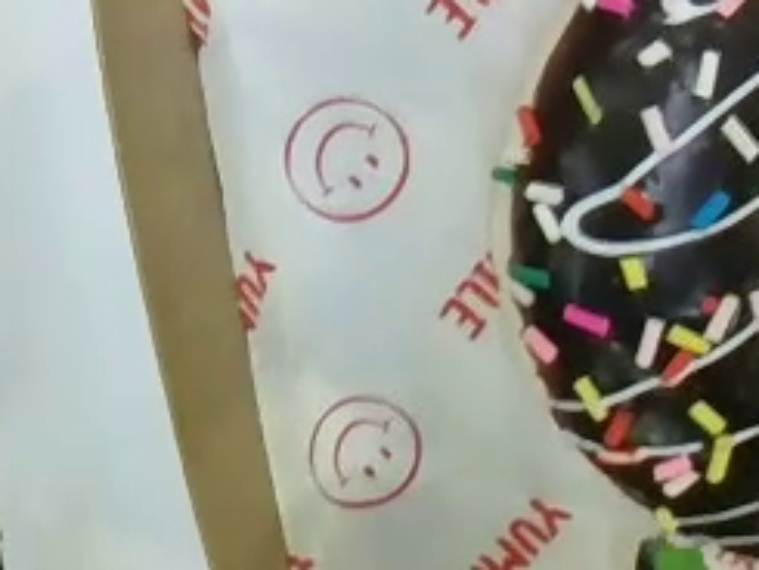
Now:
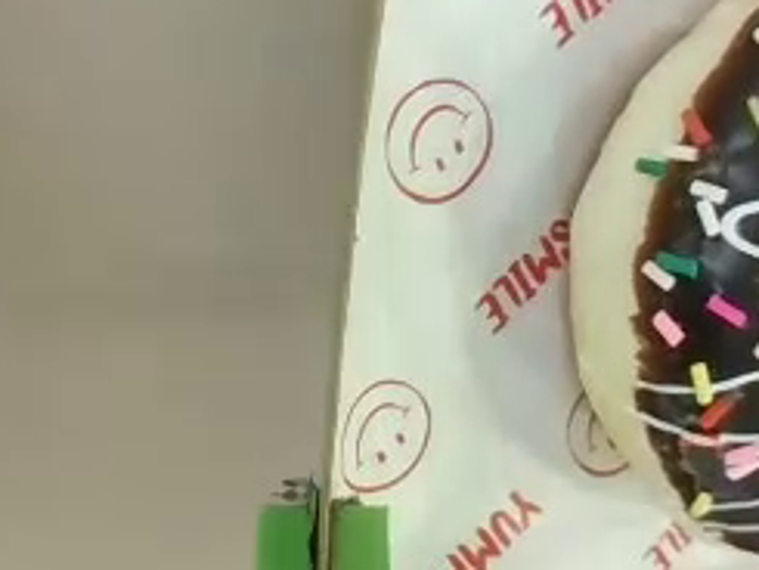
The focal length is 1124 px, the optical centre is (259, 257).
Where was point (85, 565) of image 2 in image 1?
out of view
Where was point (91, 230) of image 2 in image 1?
out of view
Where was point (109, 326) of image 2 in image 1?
out of view
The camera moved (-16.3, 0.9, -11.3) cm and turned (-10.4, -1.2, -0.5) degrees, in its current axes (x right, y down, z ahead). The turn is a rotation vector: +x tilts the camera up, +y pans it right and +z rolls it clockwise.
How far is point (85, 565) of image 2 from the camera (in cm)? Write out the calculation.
In image 1: out of view, so can't triangulate
Estimated depth ≈ 35.4 cm
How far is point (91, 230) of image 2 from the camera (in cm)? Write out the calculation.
In image 1: out of view, so can't triangulate
Estimated depth ≈ 31.0 cm
